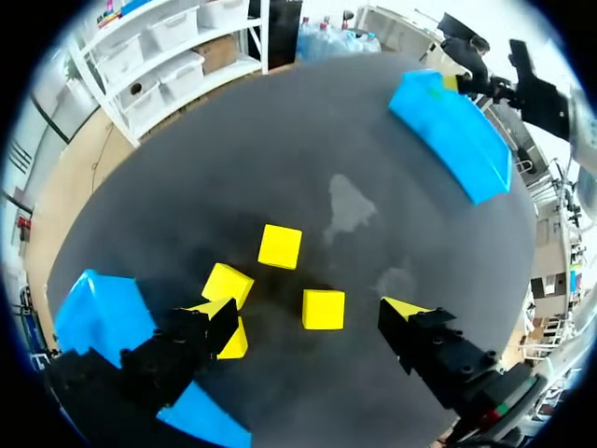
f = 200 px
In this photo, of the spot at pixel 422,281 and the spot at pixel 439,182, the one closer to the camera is the spot at pixel 422,281.
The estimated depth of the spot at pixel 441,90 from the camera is 17.4 cm.
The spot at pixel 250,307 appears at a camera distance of 16.3 cm.
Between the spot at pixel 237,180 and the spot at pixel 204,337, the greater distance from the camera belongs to the spot at pixel 237,180.
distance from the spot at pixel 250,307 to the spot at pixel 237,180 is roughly 12.7 cm
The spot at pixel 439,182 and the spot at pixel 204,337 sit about 31.0 cm from each other.
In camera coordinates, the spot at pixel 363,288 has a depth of 18.0 cm.
